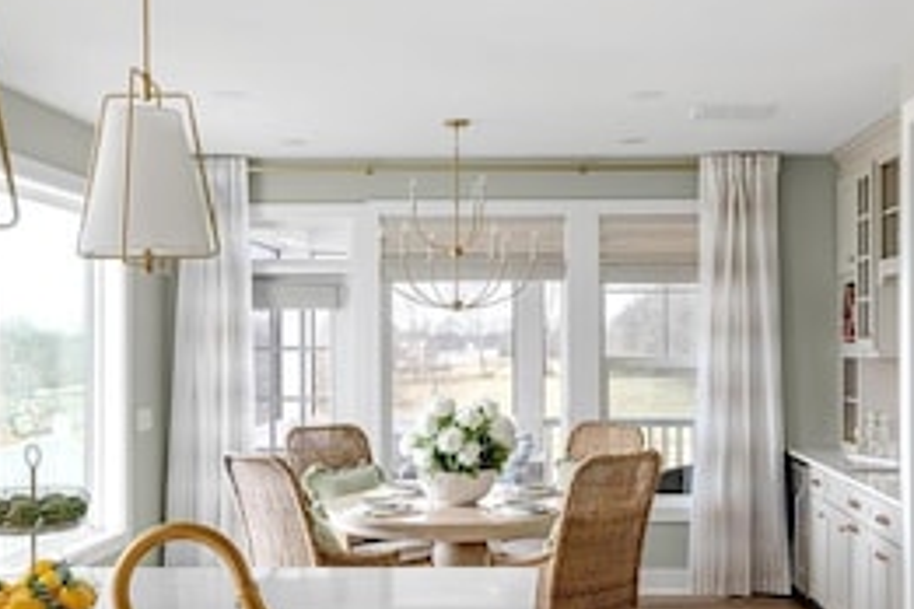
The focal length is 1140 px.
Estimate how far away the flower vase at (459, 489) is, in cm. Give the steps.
Edge pixels: (420, 482), (496, 481)
Physical size ≈ 32.5 cm
Apparent size = √((496 - 420)² + (482 - 481)²) = 76 px
Depth = focal length · physical size / apparent size = 1140 · 32.5 / 76 = 487.5 cm
